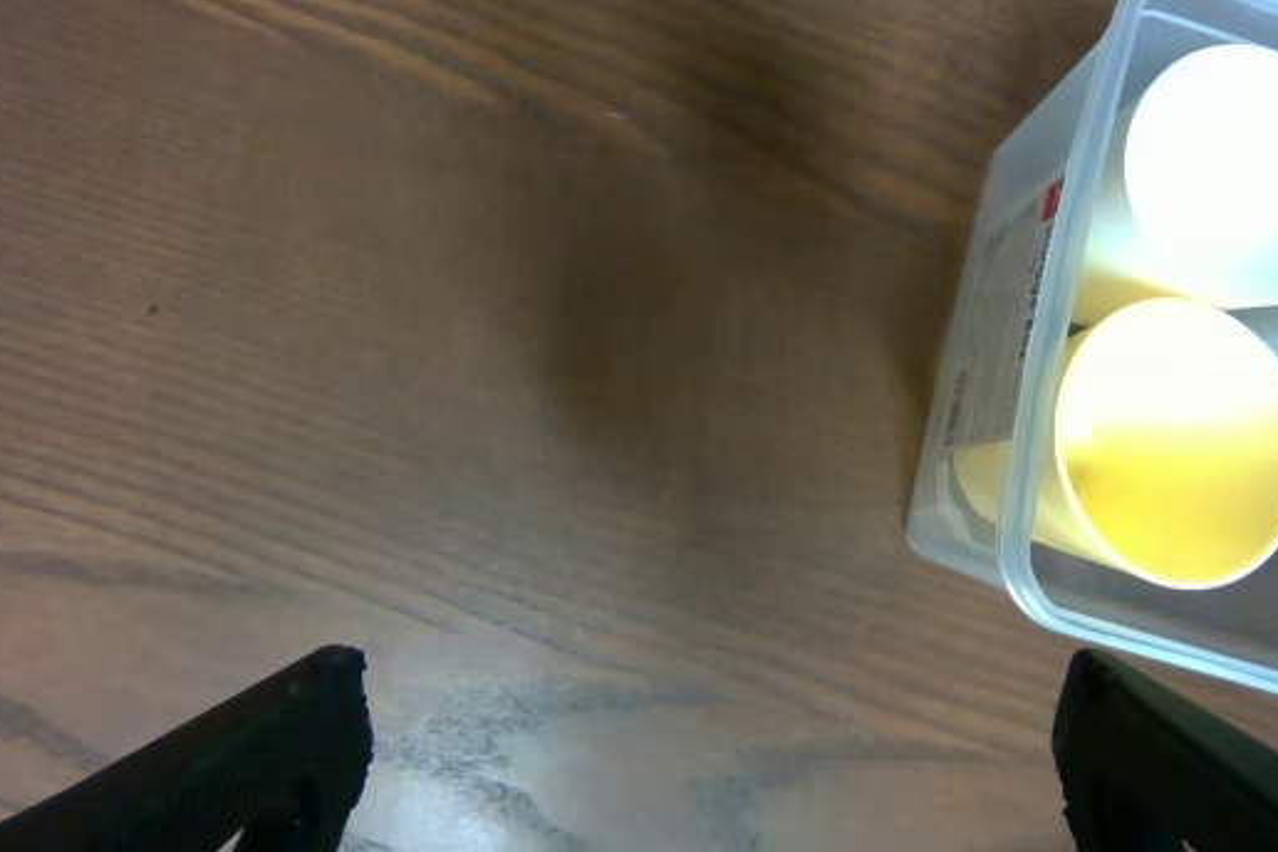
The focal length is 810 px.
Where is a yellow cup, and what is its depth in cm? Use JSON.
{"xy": [1172, 491], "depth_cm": 25.4}
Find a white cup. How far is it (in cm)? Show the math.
Pixel: (1237, 179)
Opposite edges: (1202, 50), (1228, 308)
Span in the image = √((1228 − 1202)² + (308 − 50)²) = 259 px
Physical span ≈ 7.3 cm
Distance = focal length × physical span ÷ span in the image = 810 × 7.3 ÷ 259 = 22.8 cm
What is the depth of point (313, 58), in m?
0.282
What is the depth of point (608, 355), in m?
0.285
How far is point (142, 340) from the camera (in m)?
0.264
